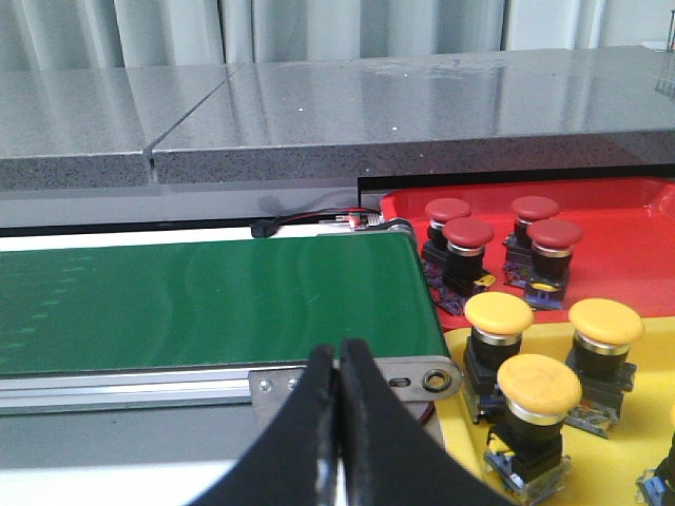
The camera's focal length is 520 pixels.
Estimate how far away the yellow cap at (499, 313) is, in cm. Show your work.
Actual span ≈ 3.7 cm
Endpoints: (465, 313), (532, 313)
Apparent span = 532 − 465 = 67 px
Distance = focal length × actual span ÷ apparent span = 520 × 3.7 ÷ 67 = 28.7 cm
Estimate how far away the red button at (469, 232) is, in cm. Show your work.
Actual span ≈ 3.7 cm
Endpoints: (443, 232), (493, 232)
Apparent span = 493 − 443 = 50 px
Distance = focal length × actual span ÷ apparent span = 520 × 3.7 ÷ 50 = 38.5 cm
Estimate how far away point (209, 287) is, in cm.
35.6
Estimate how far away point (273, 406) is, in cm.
29.0
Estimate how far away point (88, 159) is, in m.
0.55
